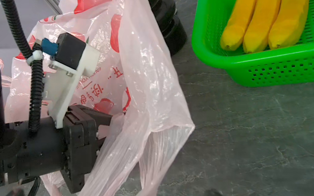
<question>Guess how far the bag @ (144, 59) is from the lens.</question>
<answer>roughly 16.4 cm</answer>
<question>Need depth of the spot at pixel (201, 81) from the camera.</question>
<answer>roughly 40.6 cm</answer>
<question>What distance is there between the bag @ (144, 59) and the spot at pixel (311, 35)?</question>
<answer>roughly 31.2 cm</answer>
<question>What's the depth to the spot at pixel (91, 53)?</question>
<answer>roughly 18.3 cm</answer>
<question>depth from camera for the spot at pixel (311, 35)</question>
<answer>roughly 36.1 cm</answer>
<question>What is the distance between the camera and the spot at pixel (158, 71)?</question>
<answer>roughly 16.3 cm</answer>
